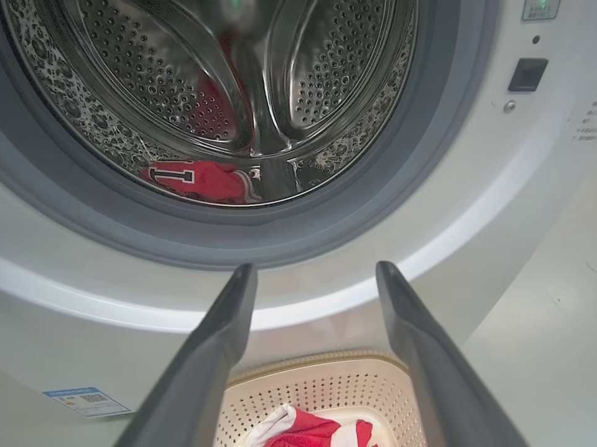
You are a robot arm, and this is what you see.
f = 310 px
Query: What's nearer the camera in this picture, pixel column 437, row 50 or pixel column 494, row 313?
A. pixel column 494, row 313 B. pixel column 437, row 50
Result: B. pixel column 437, row 50
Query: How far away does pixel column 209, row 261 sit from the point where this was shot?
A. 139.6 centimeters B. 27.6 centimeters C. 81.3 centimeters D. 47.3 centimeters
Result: B. 27.6 centimeters
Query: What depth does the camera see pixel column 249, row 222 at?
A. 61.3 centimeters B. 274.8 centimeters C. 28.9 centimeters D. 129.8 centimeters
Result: C. 28.9 centimeters
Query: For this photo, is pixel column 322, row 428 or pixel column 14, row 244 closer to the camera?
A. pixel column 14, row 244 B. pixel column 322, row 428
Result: A. pixel column 14, row 244
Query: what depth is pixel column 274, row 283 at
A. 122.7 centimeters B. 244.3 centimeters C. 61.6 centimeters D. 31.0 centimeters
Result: D. 31.0 centimeters
